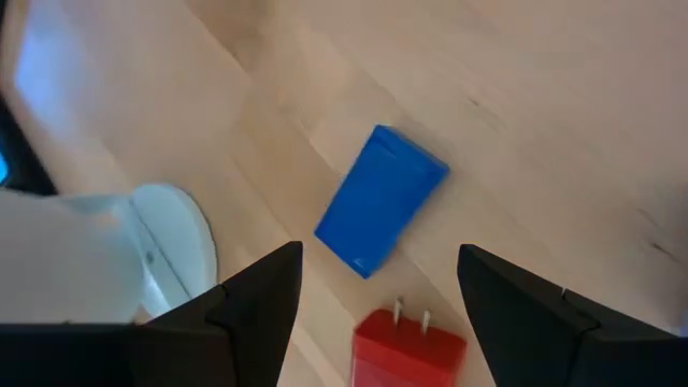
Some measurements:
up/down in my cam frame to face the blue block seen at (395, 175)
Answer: up
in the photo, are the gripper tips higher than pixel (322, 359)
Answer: yes
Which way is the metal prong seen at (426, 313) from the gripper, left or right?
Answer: right
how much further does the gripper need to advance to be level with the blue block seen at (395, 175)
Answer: 4.4 centimeters
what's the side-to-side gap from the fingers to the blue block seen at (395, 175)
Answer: right 1.0 centimeters
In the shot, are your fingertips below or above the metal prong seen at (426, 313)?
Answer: above
